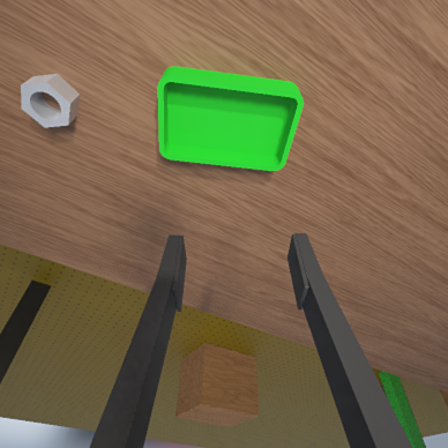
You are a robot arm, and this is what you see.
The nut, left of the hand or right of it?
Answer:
left
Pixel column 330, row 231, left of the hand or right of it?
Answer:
right
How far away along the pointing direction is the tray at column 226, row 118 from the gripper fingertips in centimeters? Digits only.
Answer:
12.6
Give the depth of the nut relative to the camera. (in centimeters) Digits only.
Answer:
22.1
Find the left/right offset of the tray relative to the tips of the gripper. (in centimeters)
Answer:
left 0.3
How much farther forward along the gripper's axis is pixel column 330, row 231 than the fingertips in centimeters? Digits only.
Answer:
12.5
